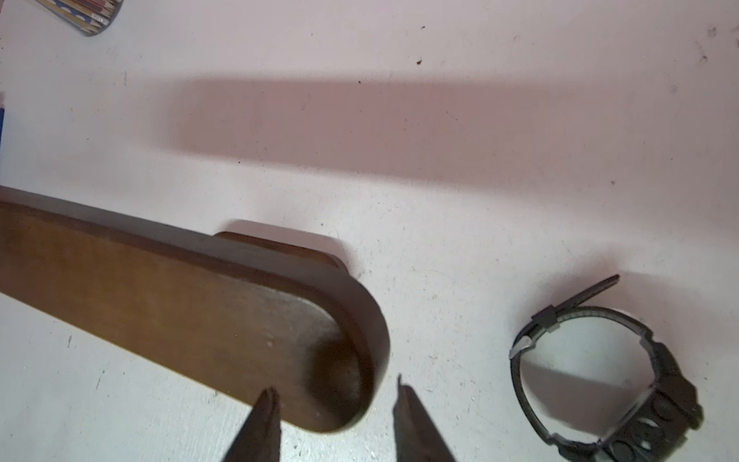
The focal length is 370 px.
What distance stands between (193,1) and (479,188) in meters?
0.342

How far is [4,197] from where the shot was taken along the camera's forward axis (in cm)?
15.5

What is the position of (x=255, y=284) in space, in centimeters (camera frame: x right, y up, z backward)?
(-3.4, -1.4, -10.5)

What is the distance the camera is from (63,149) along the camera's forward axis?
0.385 meters

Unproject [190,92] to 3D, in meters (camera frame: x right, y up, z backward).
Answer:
(-0.179, 0.128, -0.338)

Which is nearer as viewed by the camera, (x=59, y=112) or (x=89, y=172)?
(x=89, y=172)

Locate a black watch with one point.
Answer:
(625, 397)

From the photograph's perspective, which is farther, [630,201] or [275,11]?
[275,11]

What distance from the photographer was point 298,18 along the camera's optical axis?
1.021 feet

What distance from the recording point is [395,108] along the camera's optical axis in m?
0.276

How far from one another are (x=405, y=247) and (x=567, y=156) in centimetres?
11.7

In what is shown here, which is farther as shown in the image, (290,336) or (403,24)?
(403,24)

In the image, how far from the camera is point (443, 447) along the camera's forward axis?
79 millimetres

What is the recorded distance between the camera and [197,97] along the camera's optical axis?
1.098ft

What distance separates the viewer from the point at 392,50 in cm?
28.1

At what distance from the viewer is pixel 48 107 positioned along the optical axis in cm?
40.3

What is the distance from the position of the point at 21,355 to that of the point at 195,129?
0.957 ft

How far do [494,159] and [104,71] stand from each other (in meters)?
0.427
